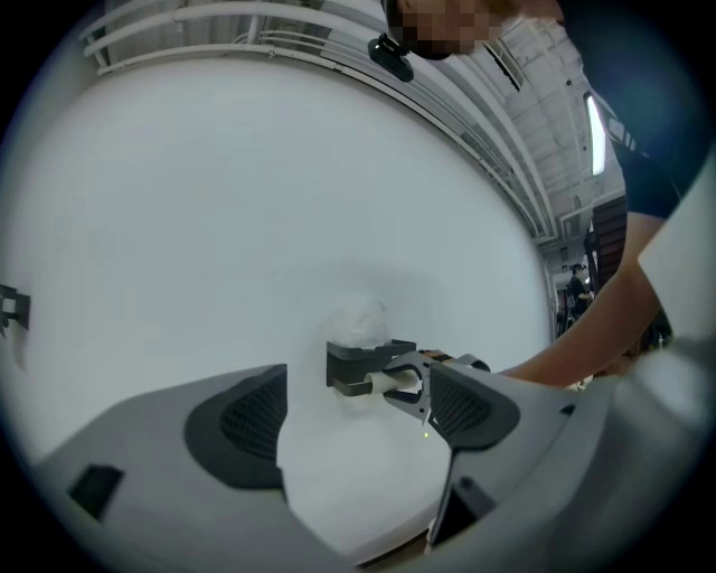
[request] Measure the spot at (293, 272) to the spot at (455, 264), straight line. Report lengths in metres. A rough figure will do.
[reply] 0.57 m
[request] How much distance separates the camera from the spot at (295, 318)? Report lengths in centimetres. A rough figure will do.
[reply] 31 cm
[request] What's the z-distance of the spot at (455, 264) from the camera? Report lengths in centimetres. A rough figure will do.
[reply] 59 cm
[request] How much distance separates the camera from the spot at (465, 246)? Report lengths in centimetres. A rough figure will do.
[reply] 67 cm
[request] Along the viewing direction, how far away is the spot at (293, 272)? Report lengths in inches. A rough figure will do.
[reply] 13 in
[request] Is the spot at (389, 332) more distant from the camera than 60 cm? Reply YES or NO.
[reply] NO
